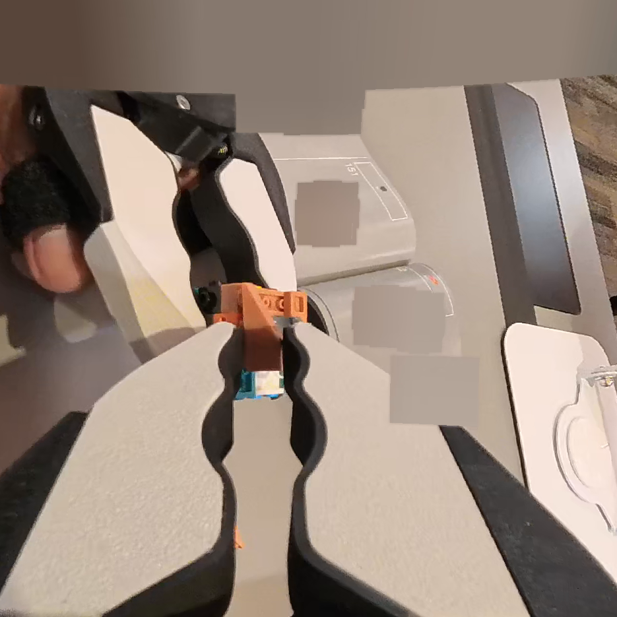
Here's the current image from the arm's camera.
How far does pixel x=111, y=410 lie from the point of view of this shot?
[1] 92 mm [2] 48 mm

[1]

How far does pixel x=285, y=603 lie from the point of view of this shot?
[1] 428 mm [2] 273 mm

[2]

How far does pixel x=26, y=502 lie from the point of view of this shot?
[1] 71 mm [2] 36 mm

[1]

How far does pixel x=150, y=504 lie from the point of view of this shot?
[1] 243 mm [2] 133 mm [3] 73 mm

[3]

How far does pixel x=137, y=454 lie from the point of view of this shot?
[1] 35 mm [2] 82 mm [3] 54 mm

[2]

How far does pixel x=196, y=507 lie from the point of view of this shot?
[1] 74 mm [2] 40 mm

[1]

